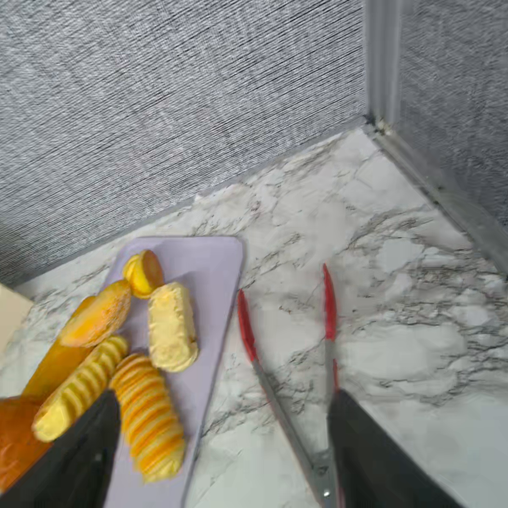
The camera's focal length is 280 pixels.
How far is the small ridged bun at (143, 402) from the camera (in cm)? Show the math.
Real span ≈ 14.6 cm
Edge pixels: (127, 357), (169, 477)
Span in the image = √((169 − 127)² + (477 − 357)²) = 127 px
Distance = focal length × real span / span in the image = 280 × 14.6 / 127 = 32.2 cm
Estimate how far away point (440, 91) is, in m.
0.397
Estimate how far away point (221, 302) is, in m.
0.422
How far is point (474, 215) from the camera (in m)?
0.400
